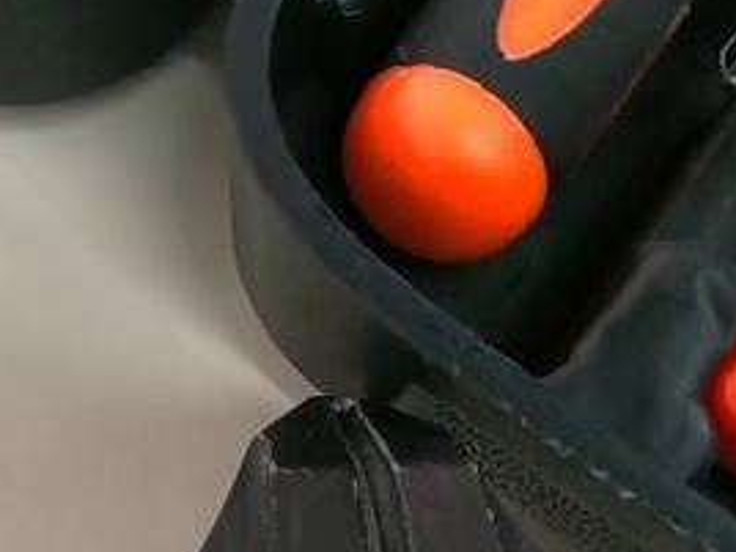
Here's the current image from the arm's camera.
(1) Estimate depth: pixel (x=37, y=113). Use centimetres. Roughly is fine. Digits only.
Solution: 12
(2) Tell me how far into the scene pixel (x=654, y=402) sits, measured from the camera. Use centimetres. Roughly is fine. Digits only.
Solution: 10
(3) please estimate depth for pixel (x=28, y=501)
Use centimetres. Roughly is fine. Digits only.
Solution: 10
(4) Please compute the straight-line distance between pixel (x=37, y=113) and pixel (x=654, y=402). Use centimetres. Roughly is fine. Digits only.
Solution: 7
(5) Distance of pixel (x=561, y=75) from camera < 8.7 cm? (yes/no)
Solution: No.
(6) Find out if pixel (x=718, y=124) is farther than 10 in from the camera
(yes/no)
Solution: No.
